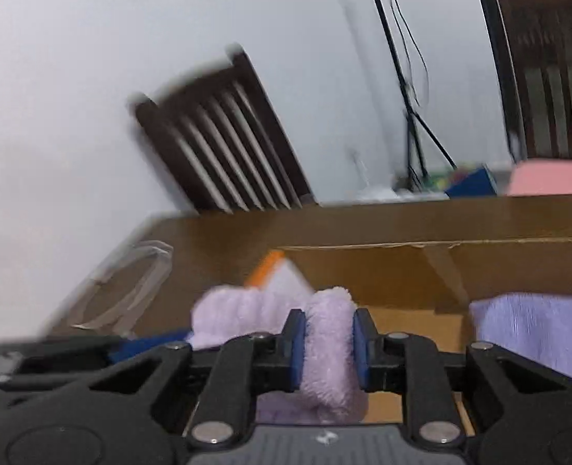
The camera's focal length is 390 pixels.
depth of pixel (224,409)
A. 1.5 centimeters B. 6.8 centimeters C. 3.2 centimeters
B
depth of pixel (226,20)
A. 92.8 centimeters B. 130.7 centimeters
A
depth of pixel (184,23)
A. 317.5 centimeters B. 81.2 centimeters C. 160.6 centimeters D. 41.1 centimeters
B
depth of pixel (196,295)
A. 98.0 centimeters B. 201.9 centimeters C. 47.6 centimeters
C
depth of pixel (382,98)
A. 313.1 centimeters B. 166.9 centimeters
B
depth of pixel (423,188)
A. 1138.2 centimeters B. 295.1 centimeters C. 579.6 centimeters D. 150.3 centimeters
D
